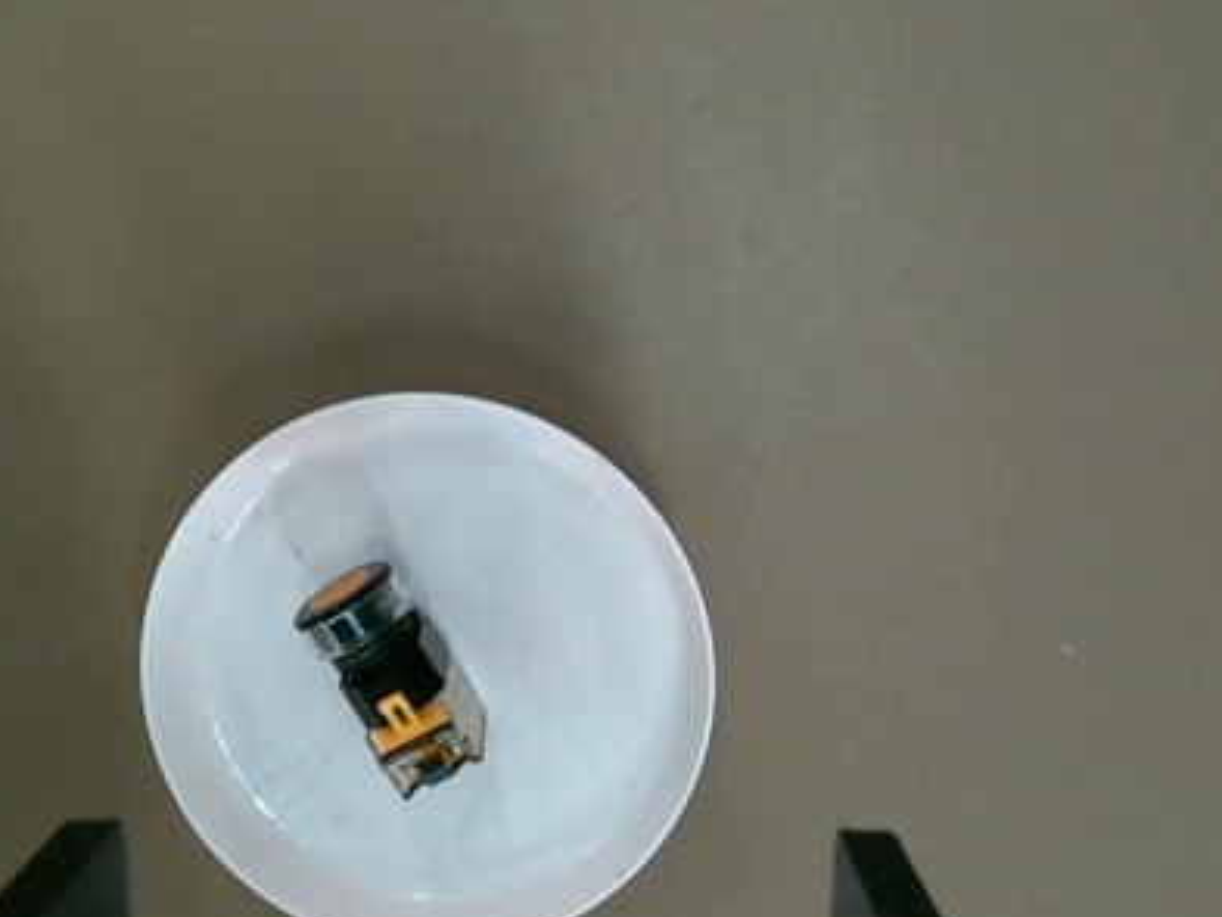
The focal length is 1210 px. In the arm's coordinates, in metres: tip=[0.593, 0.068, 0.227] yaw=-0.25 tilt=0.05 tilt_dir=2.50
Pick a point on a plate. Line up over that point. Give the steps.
Plate: at (558, 589)
Where the gripper would land: (563, 539)
Error right in the picture ~ -0.002 m
Error up in the picture ~ -0.017 m
Picture right, in the arm's axes = (cos(yaw), sin(yaw)) = (cos(-0.25), sin(-0.25)) = (0.969, -0.247)
Picture up, in the arm's axes = (-sin(yaw), cos(yaw)) = (0.247, 0.969)
Move = error right * picture right + error up * picture up = -0.002 * (0.969, -0.247) + (-0.017) * (0.247, 0.969) = (-0.006, -0.016) m
Goal = tip + move = (0.593, 0.068) + (-0.006, -0.016) = (0.587, 0.052) m
Length of the move = sqrt((-0.006)**2 + (-0.016)**2) = 0.017 m
Already lined up (within 0.02 m)? 0.017 < 0.02, so yes
